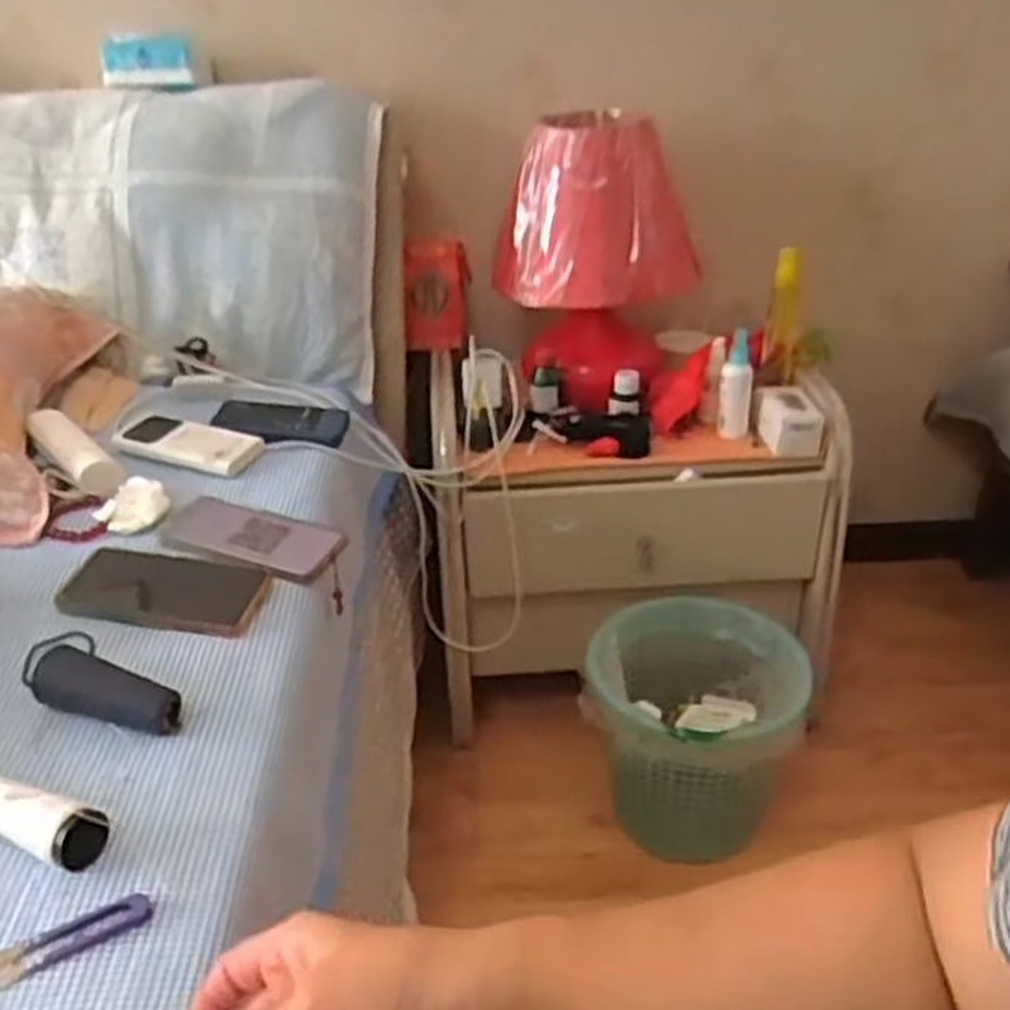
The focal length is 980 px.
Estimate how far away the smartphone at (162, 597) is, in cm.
81.2
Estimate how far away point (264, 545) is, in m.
0.879
